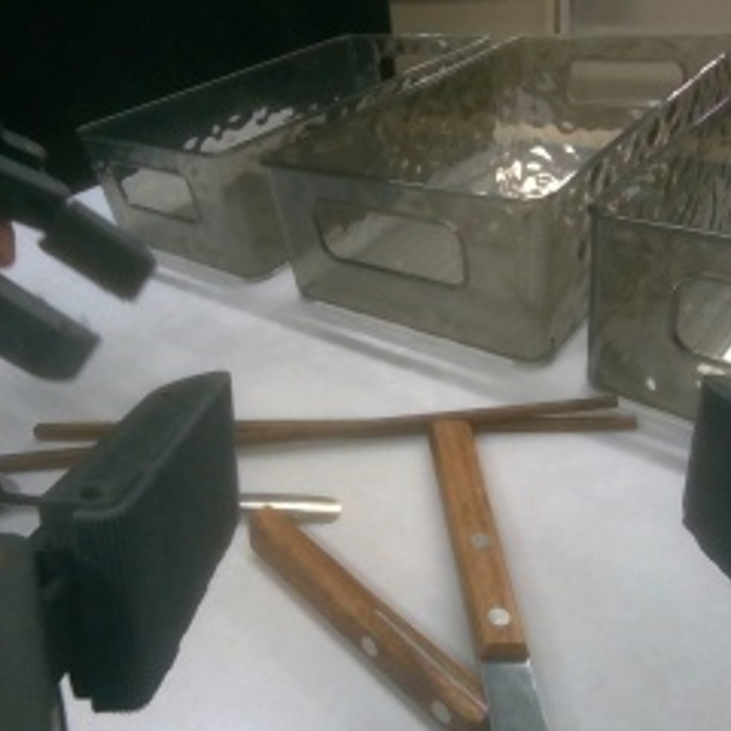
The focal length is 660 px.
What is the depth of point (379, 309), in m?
0.32
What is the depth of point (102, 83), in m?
0.64
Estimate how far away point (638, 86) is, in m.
0.44
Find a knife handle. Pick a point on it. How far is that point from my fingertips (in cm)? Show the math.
Where the fingertips would meet: pixel (453, 404), depth ≈ 11.2 cm
Knife handle: pixel (440, 686), depth ≈ 16.4 cm
Ahead = object depth − fingertip depth = 16.4 − 11.2 = 5.2 cm
Right of the fingertips ≈ 0.1 cm
Down from the fingertips ≈ 7.3 cm
Total distance = √(ahead² + right² + down²) = √(5.2² + 0.1² + 7.3²) = 9.0 cm
